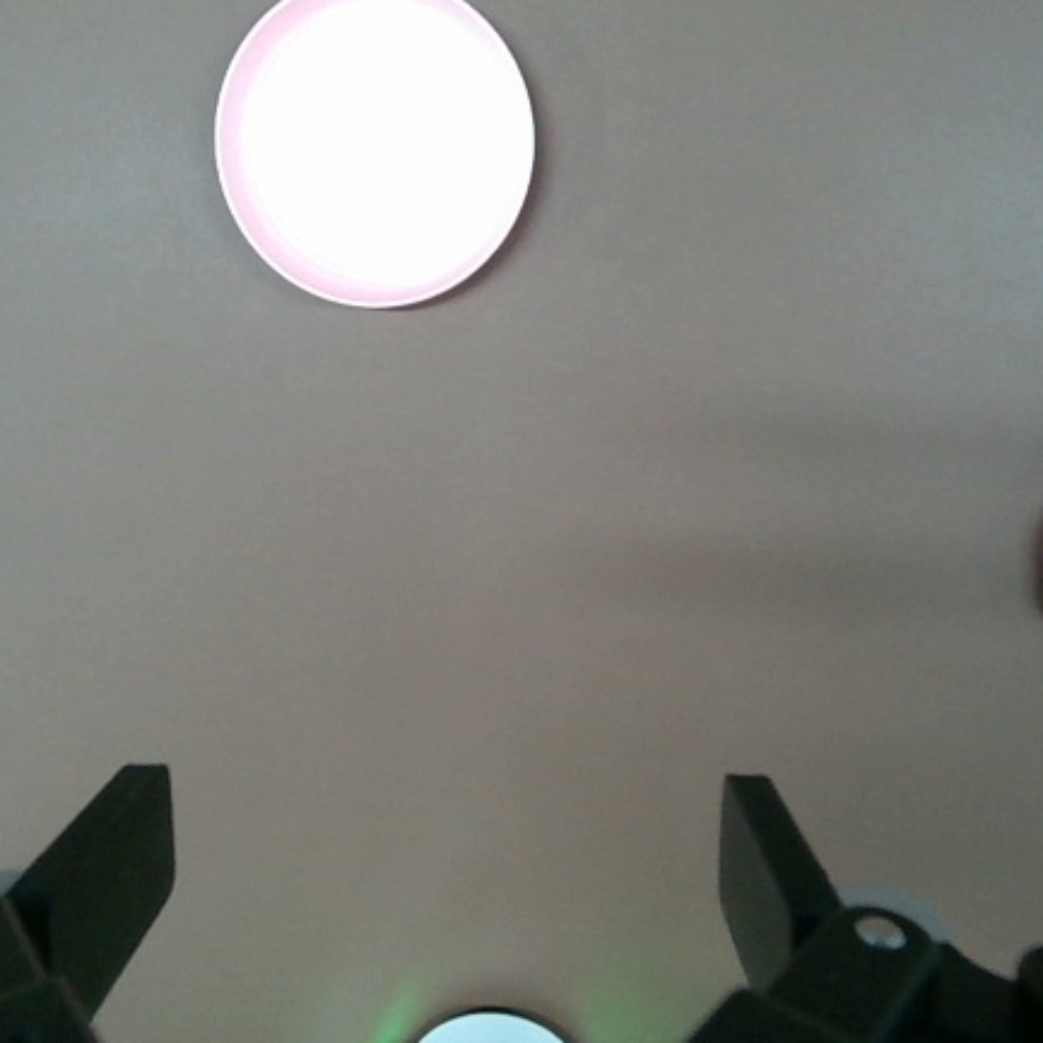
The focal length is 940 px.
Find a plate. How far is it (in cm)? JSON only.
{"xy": [372, 116], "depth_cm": 58.9}
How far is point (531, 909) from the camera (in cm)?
69.3
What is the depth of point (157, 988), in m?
0.73
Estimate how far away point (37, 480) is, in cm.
65.1
